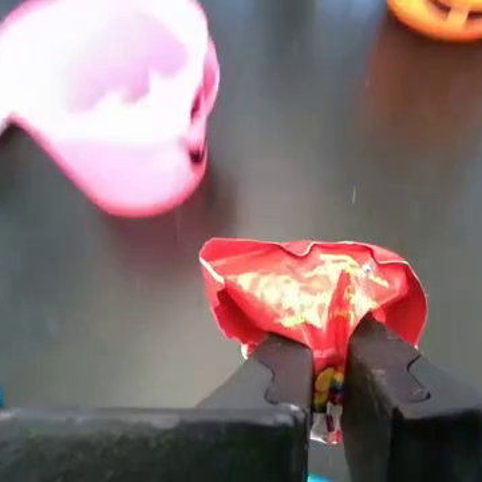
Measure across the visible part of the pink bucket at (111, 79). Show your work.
Actual size ≈ 12.2 cm
Opposite edges: (14, 108), (212, 108)
Size in pixels = 212 − 14 = 198 px
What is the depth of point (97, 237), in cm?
34.4
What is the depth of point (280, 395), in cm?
6.1
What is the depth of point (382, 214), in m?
0.346
